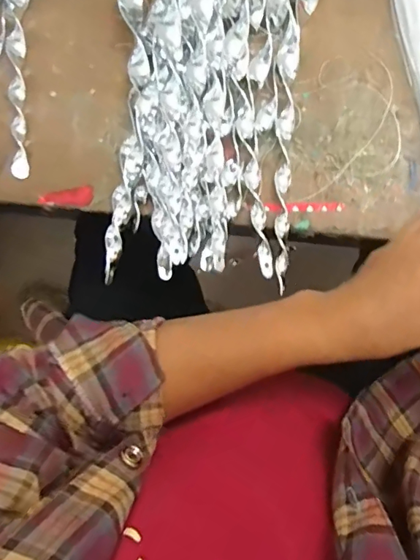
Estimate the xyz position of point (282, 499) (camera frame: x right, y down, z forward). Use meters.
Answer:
(0.047, 0.127, 0.314)

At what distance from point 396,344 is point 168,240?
188mm

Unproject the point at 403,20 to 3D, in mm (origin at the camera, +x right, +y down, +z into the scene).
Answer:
(186, -251, 389)

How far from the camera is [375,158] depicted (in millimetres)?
387

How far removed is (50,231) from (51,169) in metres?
0.85

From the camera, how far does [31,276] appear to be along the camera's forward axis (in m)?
1.25

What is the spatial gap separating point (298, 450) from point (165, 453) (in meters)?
0.09

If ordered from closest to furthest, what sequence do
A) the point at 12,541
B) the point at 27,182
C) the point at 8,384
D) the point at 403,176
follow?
the point at 12,541, the point at 8,384, the point at 403,176, the point at 27,182

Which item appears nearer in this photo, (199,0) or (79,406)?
(79,406)

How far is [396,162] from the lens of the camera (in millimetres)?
383

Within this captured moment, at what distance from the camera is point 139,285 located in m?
0.62

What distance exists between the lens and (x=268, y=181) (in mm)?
402

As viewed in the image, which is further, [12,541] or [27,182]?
[27,182]

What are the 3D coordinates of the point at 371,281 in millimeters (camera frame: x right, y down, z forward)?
(112, -1, 315)

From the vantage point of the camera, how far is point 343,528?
0.898 feet

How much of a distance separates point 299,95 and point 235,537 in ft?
1.10

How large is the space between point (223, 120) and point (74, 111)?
0.483ft

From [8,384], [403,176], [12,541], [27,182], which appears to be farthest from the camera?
[27,182]

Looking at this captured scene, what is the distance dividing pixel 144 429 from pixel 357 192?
0.24 meters

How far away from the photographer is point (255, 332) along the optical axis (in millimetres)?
321

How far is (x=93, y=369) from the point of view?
12.43 inches

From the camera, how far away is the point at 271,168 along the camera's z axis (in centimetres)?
40.1

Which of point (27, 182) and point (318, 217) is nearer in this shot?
point (318, 217)
